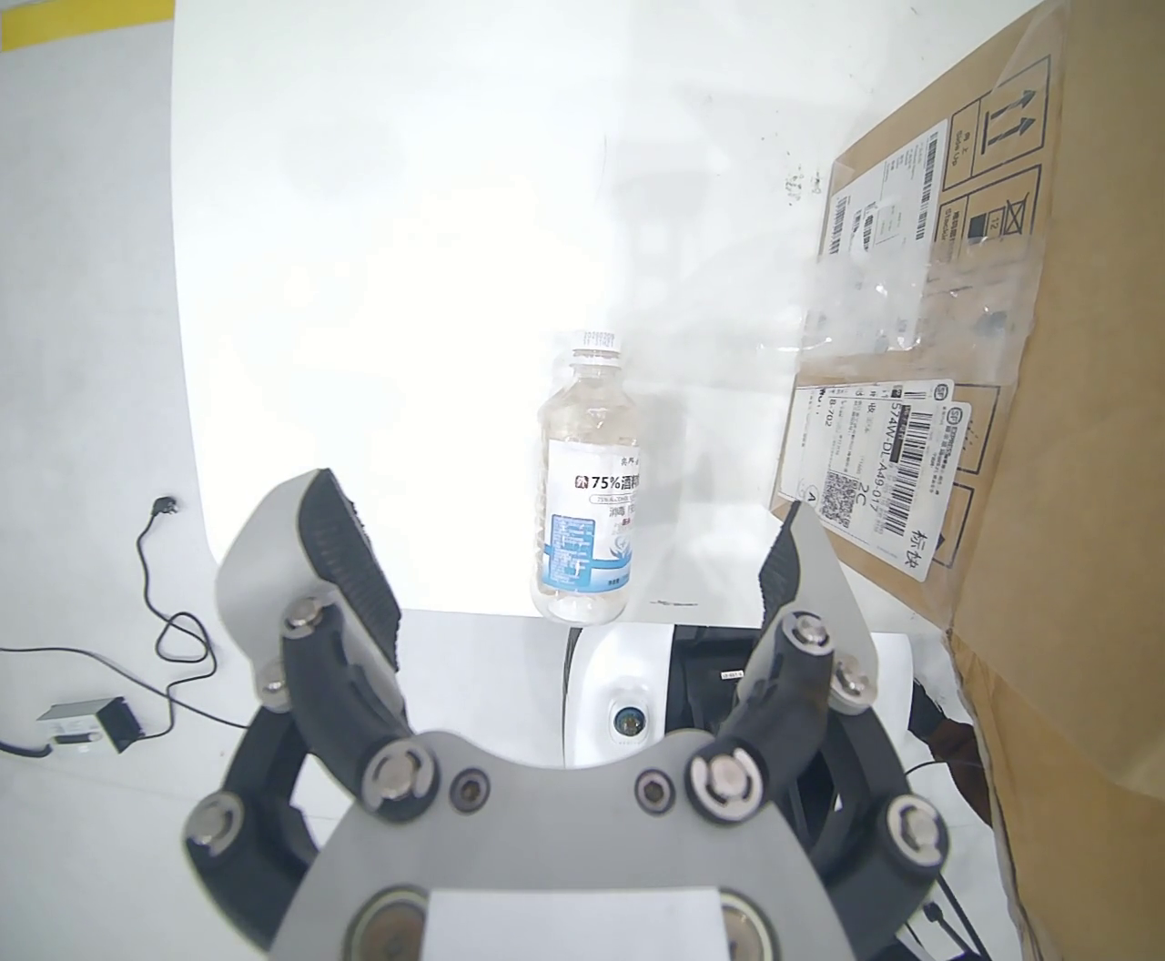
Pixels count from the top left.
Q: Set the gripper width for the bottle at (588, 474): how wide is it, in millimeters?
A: It's about 59 millimeters across.
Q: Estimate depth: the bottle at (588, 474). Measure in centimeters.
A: Around 24.5 centimeters.
